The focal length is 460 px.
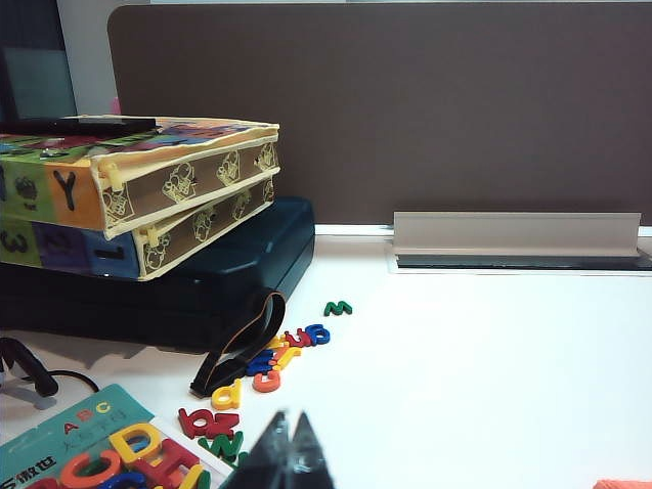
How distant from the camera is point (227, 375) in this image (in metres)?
0.411

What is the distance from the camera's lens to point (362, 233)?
2.519ft

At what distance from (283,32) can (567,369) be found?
551 mm

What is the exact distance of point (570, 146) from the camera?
690 millimetres

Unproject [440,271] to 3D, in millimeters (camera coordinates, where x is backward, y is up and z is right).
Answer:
(-637, -37, 158)

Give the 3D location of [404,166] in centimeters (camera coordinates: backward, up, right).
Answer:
(-72.0, 12.2, 12.3)

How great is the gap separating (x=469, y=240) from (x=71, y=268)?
0.537m

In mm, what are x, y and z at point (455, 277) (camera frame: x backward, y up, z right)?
(-618, -45, 174)

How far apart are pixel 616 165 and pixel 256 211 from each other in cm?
54.3

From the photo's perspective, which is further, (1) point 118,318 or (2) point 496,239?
(2) point 496,239

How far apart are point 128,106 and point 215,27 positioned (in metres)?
0.182

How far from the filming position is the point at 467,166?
0.712 m

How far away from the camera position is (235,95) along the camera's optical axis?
69.5 centimetres

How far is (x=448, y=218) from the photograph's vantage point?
0.709 metres

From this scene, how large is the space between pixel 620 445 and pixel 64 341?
50.9cm

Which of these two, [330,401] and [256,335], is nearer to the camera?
[330,401]

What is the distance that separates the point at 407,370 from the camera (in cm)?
42.8

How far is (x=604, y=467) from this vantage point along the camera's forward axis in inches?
12.58

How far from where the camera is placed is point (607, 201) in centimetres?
71.9

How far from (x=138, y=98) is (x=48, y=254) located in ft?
1.208

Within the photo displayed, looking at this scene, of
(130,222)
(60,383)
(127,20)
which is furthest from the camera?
(127,20)

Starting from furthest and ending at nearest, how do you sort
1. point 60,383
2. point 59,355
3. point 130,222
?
1. point 59,355
2. point 60,383
3. point 130,222
